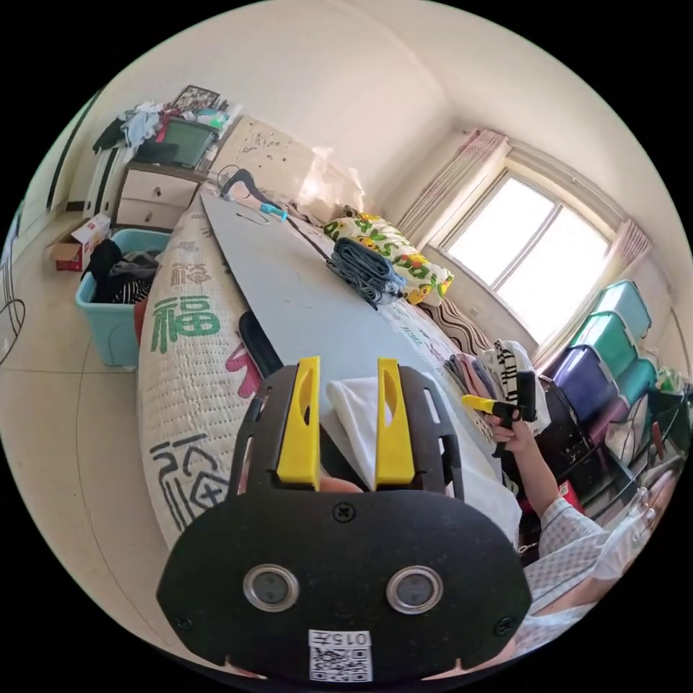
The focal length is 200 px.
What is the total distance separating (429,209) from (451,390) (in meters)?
2.622

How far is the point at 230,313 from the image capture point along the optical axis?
31.9 centimetres

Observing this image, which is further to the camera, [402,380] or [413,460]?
[402,380]

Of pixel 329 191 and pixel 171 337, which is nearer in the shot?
pixel 171 337

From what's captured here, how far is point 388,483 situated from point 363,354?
16.37 inches

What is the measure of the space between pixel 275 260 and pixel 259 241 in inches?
6.23

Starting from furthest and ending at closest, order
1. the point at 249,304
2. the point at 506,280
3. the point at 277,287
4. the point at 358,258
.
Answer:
the point at 506,280, the point at 358,258, the point at 277,287, the point at 249,304

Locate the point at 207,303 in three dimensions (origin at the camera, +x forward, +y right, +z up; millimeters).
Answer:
(304, -253, 88)

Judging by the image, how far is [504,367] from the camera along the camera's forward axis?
2.367 ft

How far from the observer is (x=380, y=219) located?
189.6cm

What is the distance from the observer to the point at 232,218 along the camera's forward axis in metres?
0.686

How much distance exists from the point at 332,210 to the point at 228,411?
290.1 centimetres

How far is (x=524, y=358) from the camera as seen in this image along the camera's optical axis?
72.8 cm

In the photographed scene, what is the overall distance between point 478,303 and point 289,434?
257.1 centimetres

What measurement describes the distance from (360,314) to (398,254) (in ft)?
4.633

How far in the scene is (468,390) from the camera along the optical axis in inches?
32.37

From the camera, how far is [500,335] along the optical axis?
186.9 centimetres

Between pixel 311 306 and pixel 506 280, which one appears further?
pixel 506 280

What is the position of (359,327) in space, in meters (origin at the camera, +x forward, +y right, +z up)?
(0.582, 0.032, 0.074)

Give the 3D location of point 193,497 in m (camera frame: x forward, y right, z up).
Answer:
(0.125, -0.145, -0.135)

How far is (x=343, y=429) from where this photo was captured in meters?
0.268

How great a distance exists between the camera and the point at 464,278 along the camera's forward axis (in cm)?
213.0

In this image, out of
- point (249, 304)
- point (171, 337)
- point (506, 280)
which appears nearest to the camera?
point (171, 337)
